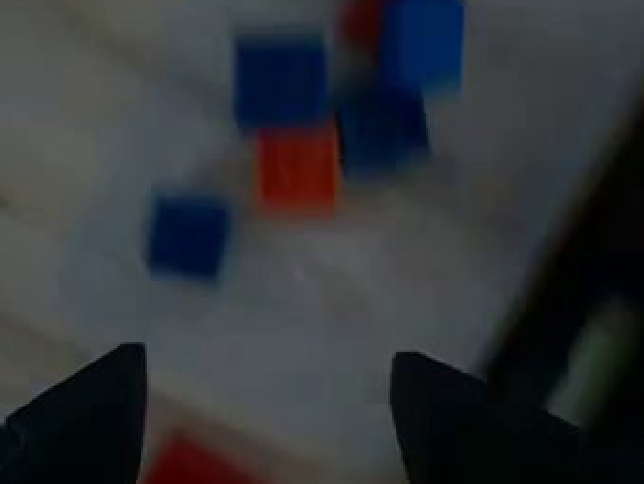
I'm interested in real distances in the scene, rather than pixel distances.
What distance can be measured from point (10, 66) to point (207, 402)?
17.8cm

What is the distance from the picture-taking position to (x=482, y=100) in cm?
27.4

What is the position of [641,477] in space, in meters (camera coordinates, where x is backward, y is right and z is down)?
(-0.068, 0.032, 0.024)

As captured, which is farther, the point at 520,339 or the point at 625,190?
the point at 520,339

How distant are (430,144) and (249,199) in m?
0.081

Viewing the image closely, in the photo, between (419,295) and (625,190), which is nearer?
(625,190)

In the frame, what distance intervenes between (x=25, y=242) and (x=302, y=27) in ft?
0.511

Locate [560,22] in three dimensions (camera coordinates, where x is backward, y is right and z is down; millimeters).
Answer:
(-271, 94, -88)

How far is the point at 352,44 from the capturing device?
0.264m

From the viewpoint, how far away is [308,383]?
29.1 centimetres

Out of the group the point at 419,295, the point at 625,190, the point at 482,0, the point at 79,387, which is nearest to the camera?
the point at 79,387

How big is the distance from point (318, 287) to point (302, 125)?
0.087 metres

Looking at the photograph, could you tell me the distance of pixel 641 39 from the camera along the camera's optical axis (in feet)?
0.899

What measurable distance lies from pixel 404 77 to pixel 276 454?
0.604 feet

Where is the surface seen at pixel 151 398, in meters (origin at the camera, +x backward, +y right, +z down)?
(-0.287, -0.082, 0.075)

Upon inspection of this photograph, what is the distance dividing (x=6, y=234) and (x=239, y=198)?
0.110 metres

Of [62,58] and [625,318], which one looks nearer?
[62,58]

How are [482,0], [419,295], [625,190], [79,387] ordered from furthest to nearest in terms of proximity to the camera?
[419,295], [482,0], [625,190], [79,387]

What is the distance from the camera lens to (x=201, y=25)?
0.259 metres

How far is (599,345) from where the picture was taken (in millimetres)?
288

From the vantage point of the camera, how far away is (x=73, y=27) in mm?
255

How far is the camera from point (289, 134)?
0.244 m

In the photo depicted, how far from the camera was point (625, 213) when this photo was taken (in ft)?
0.796
